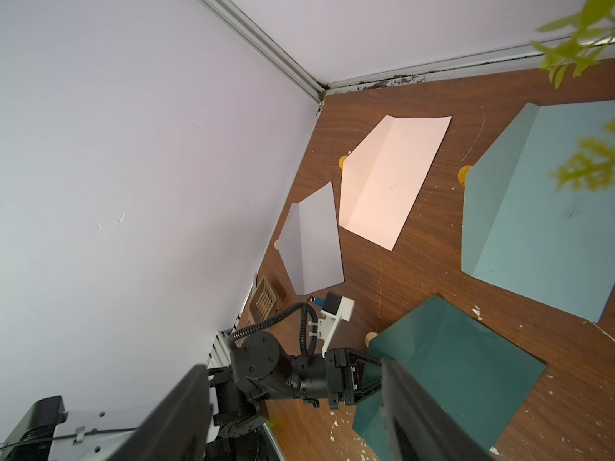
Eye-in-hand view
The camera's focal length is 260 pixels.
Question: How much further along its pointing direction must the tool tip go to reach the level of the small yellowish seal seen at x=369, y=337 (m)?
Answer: About 0.246 m, forward only.

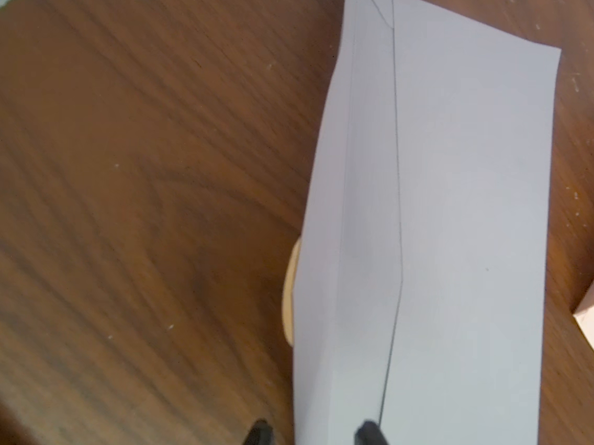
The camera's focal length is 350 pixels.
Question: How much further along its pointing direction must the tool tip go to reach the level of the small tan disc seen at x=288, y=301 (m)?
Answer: About 0.041 m, forward only.

